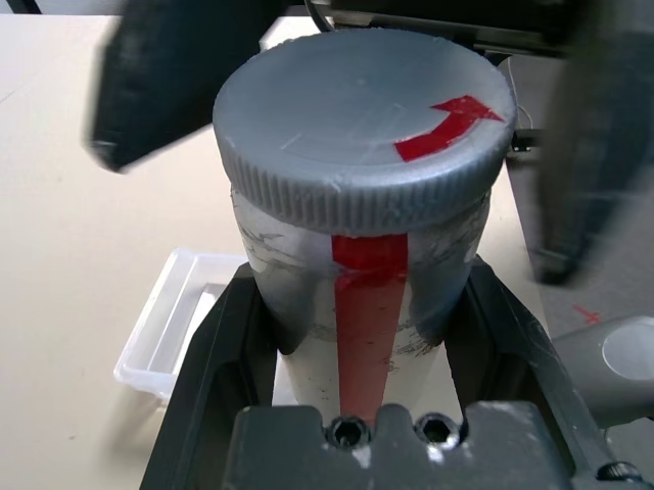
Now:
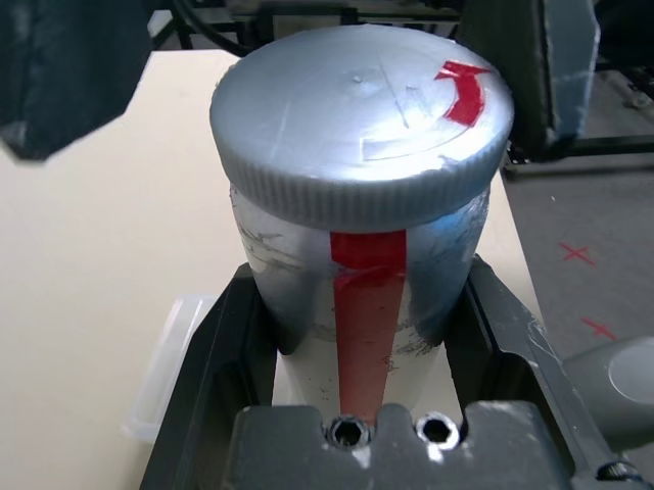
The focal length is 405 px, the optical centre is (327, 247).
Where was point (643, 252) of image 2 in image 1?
[640, 245]
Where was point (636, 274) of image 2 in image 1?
[631, 265]
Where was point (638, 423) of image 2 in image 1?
[627, 400]
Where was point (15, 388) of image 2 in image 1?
[4, 332]
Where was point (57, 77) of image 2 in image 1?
moved
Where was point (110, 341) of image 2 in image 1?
[103, 291]
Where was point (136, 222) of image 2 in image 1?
[133, 175]
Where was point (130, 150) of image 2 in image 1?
hidden
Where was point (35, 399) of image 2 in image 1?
[24, 343]
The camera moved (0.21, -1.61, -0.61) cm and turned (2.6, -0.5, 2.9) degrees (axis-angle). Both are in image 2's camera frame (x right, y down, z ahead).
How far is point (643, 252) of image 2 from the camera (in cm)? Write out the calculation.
Match in image 1: (640, 245)
Lens distortion: small
Corrected for the turn = (640, 245) rotated by (-2.6, 0.5, -2.9) degrees = (646, 247)
Disparity in y = 247 - 252 = -5 px, too small to triangulate
Depth ≈ 118.9 cm
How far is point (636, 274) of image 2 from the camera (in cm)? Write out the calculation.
Match in image 1: (631, 265)
Lens distortion: small
Corrected for the turn = (631, 265) rotated by (-2.6, 0.5, -2.9) degrees = (638, 268)
Disparity in y = 268 - 274 = -6 px, too small to triangulate
Depth ≈ 113.7 cm
